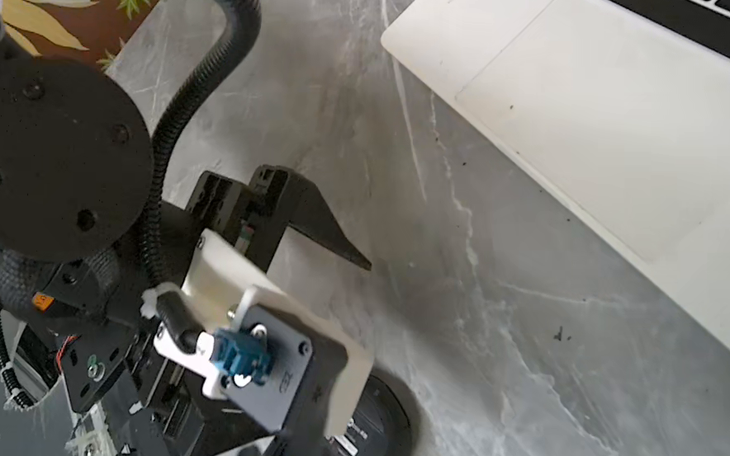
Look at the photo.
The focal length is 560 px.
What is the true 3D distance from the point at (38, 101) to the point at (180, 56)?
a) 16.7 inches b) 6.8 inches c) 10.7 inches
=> a
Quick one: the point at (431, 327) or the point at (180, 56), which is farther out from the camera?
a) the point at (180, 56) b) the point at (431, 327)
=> a
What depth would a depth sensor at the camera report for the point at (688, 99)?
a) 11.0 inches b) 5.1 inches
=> a
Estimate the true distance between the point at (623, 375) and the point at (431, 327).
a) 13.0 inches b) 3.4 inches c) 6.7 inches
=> b
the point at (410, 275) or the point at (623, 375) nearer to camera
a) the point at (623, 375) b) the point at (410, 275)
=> a
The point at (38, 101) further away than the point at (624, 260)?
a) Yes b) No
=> b
